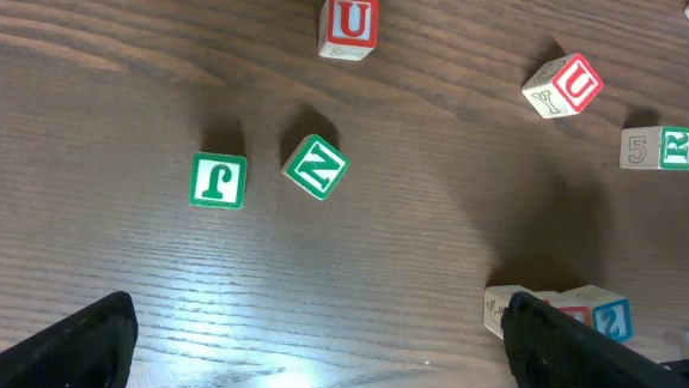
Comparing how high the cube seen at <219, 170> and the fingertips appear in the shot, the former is higher.
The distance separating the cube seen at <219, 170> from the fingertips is 14cm.
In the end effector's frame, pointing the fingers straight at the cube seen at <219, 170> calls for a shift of 5cm left and 2cm down.
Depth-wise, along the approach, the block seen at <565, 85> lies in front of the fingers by 18cm.
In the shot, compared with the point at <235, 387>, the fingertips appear higher.
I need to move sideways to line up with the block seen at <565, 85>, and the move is 16cm right.
